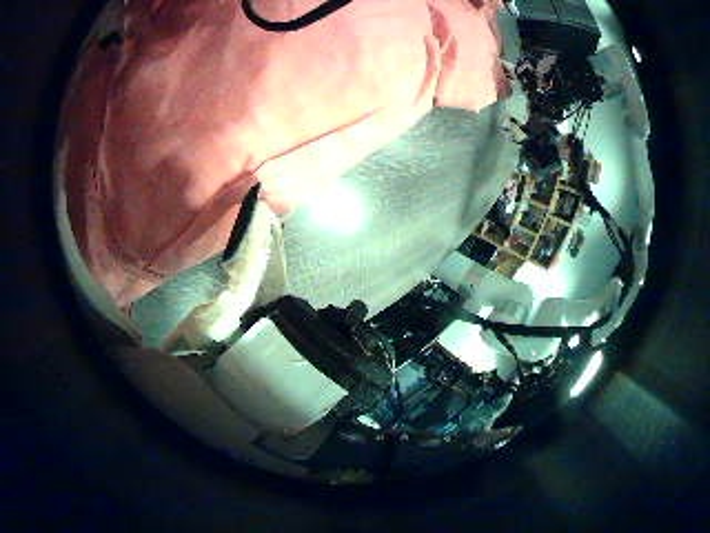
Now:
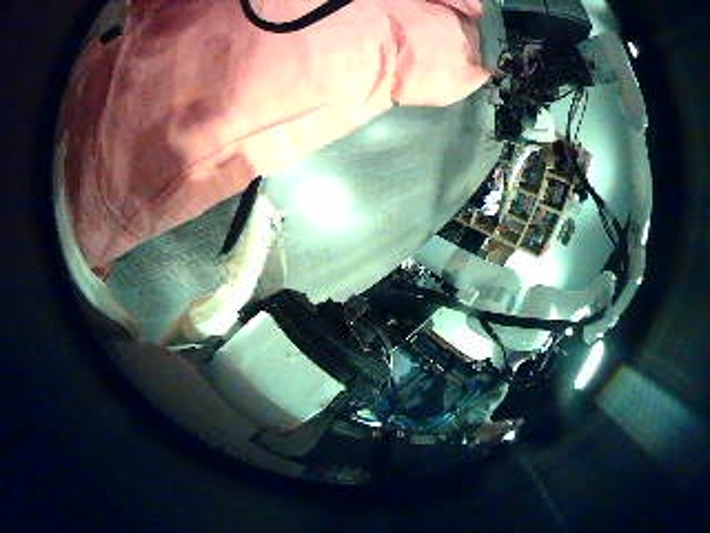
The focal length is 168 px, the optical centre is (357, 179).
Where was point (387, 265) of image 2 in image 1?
[406, 281]
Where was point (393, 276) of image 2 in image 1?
[412, 292]
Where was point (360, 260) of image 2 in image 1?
[387, 279]
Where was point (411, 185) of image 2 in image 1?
[440, 204]
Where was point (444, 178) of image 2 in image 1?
[468, 195]
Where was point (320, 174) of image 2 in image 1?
[361, 197]
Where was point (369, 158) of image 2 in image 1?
[406, 180]
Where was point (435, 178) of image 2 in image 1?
[461, 196]
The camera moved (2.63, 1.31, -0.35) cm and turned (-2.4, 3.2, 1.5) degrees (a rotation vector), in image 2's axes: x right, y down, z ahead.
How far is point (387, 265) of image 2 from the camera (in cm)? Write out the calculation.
Same point in image 1: (406, 281)
Lens distortion: too large to triangulate
Depth by eye: about 24.8 cm
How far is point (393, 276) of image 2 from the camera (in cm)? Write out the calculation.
Same point in image 1: (412, 292)
Lens distortion: too large to triangulate
Depth by eye: about 45.4 cm
